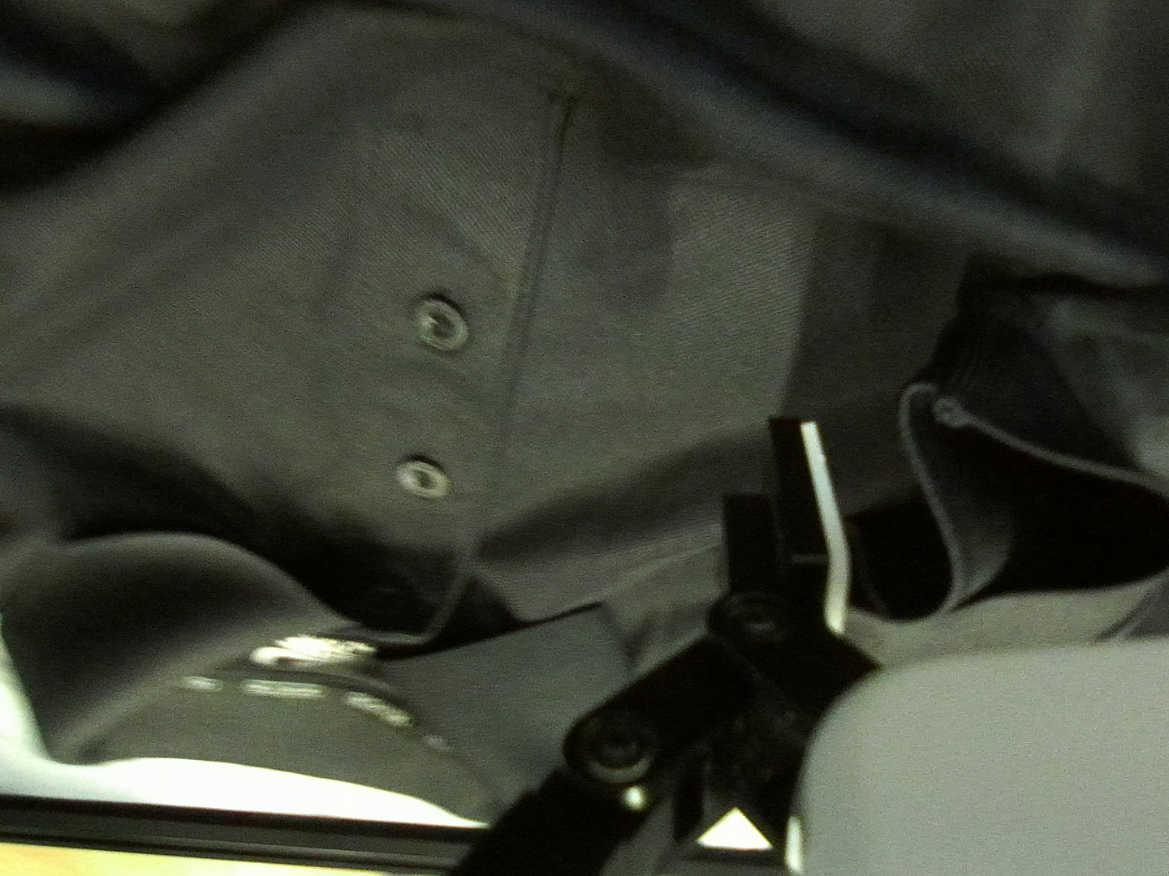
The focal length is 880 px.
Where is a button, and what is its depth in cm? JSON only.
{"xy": [441, 320], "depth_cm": 18.2}
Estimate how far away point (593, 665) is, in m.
0.241
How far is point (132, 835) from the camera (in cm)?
36.6
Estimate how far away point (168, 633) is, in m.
0.235
